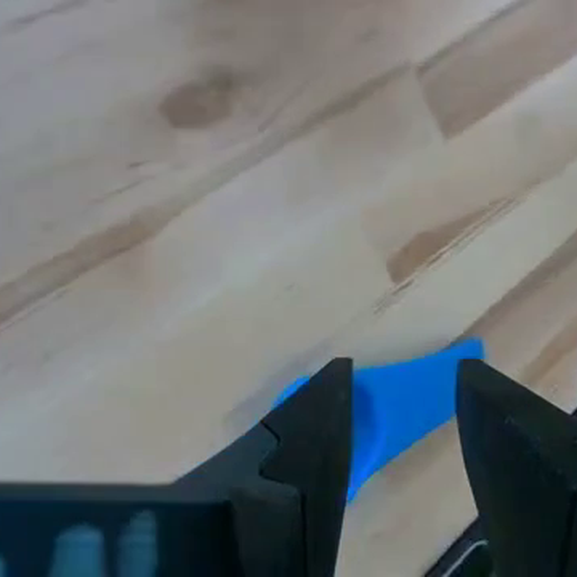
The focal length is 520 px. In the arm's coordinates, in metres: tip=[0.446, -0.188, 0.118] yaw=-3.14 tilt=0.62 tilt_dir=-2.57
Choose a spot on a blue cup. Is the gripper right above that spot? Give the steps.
Blue cup: pixel (399, 407)
Spot straight below the gripper: (238, 331)
Error right in the image ≈ 0.067 m
Error up in the image ≈ -0.036 m
Image right, in the arm's axes = (cos(yaw), sin(yaw)) = (cos(-3.14), sin(-3.14)) = (-1.000, -0.002)
Image up, in the arm's axes = (-sin(yaw), cos(yaw)) = (0.002, -1.000)
Move = error right · image right + error up · image up = 0.067 · (-1.000, -0.002) + (-0.036) · (0.002, -1.000) = (-0.067, 0.036) m
New position = tip + move = (0.446, -0.188) + (-0.067, 0.036) = (0.379, -0.152) m
Length of the move = √((-0.067)² + 0.036²) = 0.076 m
Lined up (within 0.02 m)? 0.076 ≥ 0.02, so no
